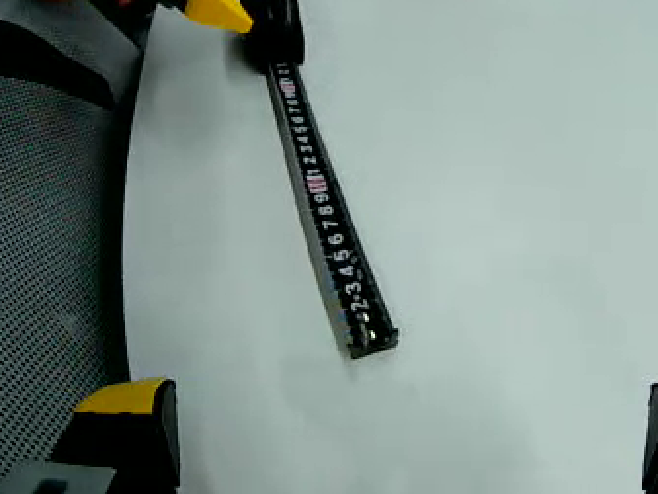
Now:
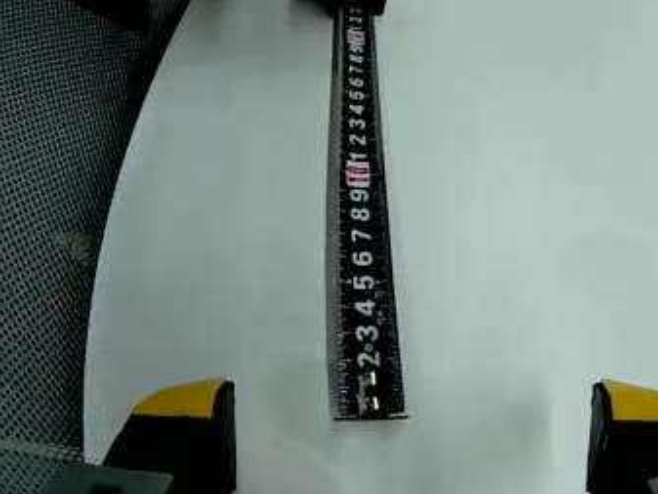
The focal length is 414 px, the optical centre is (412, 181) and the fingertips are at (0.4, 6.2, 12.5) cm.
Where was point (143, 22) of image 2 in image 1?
[106, 99]
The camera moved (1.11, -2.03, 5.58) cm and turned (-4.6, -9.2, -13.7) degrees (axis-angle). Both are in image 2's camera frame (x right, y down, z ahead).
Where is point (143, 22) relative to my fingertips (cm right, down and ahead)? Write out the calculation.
Same point in image 1: (106, 99)
Lens distortion: large, but it has little effect on this depth
Corrected for the turn = (106, 99) rotated by (4.6, 9.2, 13.7) degrees = (221, 15)
Shift in x = 221 - 143 = 78 px
Pixels from centre = 221 - 412 = -191 px
Depth = (focal length * move right - pixels from centre * move ahead) / shift = (414 * 1.11 - (-191) * 5.58) / 78 = (459.54 - (-1065.78)) / 78 = 1525.32 / 78 = 19.6 cm
Right of the camera ≈ -16.1 cm
Down from the camera ≈ -9.5 cm
From the fingertips = (right, down, depth) - fingertips = (-16.1, -9.5, 19.6) - (0.4, 6.2, 12.5) = (-16.5, -15.7, 7.1) cm
If I closed now, would that point be between the fingertips? no
